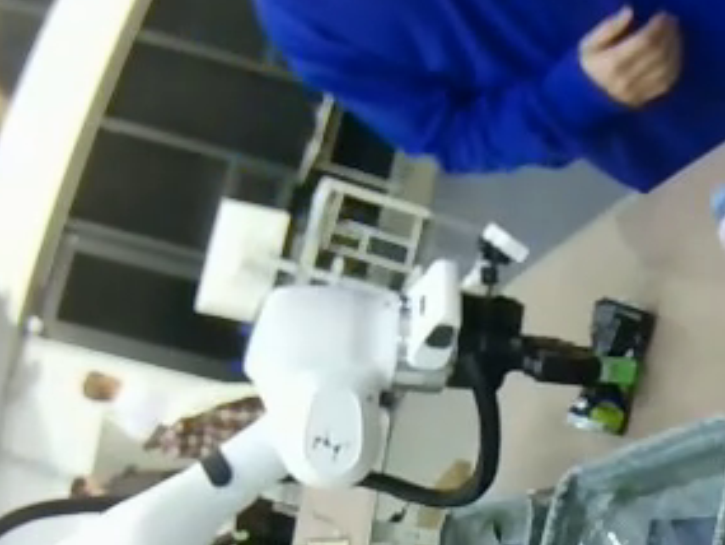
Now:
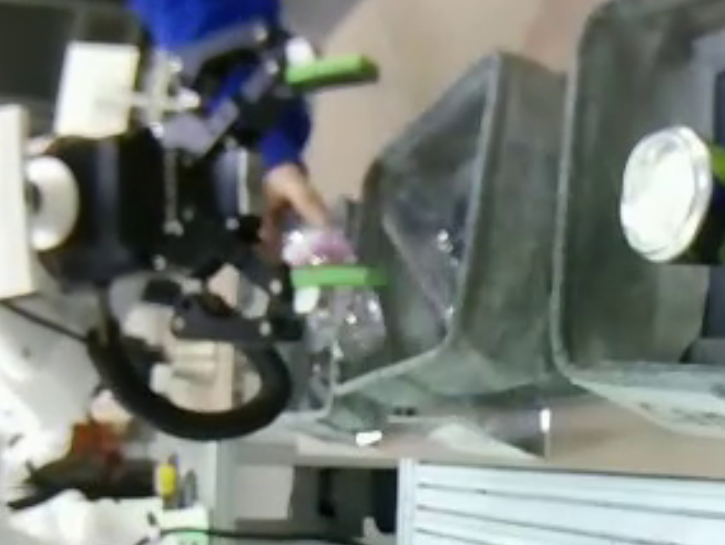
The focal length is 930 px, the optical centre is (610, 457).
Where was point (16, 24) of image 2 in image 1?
[168, 167]
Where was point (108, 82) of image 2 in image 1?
[256, 243]
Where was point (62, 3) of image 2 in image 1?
[216, 154]
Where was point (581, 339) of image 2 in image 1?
out of view
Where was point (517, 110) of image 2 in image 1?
out of view
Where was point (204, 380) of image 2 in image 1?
out of view
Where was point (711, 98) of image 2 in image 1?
out of view
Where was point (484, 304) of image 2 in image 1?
out of view
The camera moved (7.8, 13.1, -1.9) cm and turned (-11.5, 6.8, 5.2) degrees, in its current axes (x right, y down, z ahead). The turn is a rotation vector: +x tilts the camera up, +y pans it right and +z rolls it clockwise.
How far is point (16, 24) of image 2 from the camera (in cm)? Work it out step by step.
Same point in image 1: (168, 167)
Lens distortion: too large to triangulate
Depth by eye ≈ 431.8 cm
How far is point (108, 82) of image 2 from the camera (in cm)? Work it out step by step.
Same point in image 1: (256, 243)
Lens distortion: too large to triangulate
Depth by eye ≈ 405.7 cm
